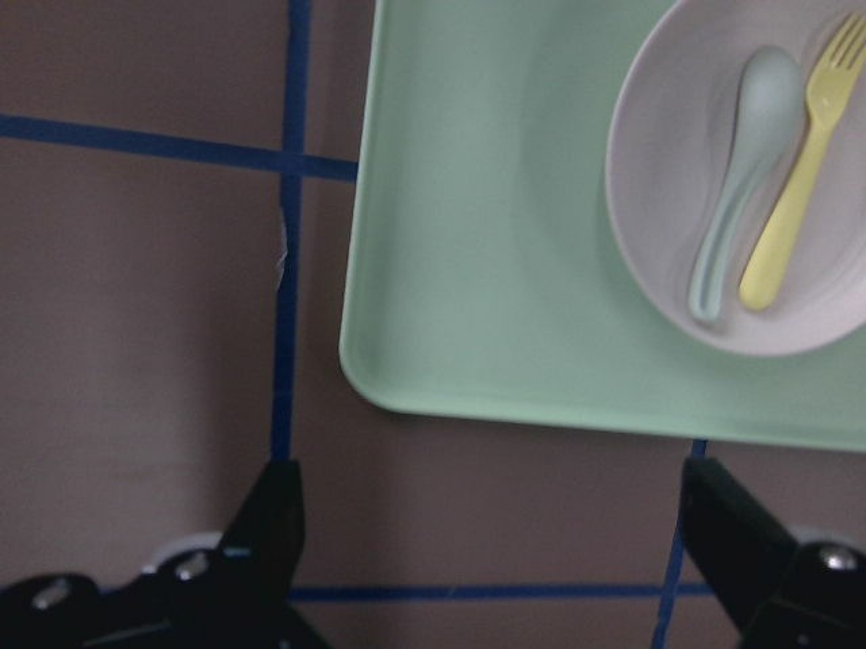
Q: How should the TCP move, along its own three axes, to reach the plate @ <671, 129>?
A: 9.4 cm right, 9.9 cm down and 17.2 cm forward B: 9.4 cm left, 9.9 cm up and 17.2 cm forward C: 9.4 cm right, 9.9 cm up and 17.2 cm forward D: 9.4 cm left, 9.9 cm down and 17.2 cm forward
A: C
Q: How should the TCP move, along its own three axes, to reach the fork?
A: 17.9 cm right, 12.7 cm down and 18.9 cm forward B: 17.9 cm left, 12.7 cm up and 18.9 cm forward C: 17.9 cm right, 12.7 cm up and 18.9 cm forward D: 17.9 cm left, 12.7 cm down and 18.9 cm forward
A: C
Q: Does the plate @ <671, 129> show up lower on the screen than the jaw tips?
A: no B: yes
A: A
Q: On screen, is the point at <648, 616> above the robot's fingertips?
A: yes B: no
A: B
